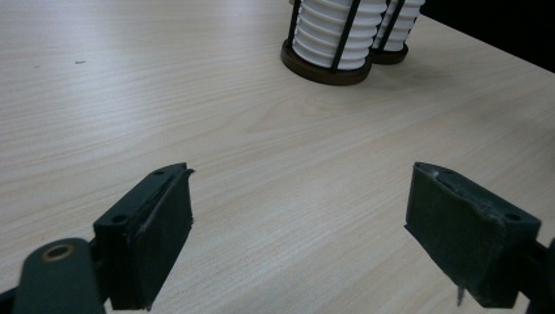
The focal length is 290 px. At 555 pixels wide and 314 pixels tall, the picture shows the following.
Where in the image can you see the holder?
[330, 64]

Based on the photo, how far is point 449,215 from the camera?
3.07 inches

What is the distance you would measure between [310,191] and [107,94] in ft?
0.597

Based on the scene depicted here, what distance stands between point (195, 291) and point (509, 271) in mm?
125

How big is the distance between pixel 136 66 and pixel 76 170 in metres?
0.133

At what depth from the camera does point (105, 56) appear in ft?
0.885

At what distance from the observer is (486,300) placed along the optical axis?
0.224ft

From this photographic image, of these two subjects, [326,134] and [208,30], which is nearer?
[326,134]

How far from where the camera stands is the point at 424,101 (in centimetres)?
31.2

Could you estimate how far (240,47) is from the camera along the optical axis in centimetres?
33.0

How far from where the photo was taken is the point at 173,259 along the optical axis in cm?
8.4

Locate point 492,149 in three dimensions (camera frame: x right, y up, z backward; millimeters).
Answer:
(204, 7, -268)

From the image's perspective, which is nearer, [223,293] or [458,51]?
[223,293]

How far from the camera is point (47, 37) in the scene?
27.7 cm

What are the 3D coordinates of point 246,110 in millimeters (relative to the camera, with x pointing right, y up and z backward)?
(-27, 41, -248)

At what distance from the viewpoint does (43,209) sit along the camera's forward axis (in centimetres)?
15.4

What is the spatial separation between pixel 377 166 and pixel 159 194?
0.184 meters

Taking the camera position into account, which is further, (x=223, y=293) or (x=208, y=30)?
(x=208, y=30)
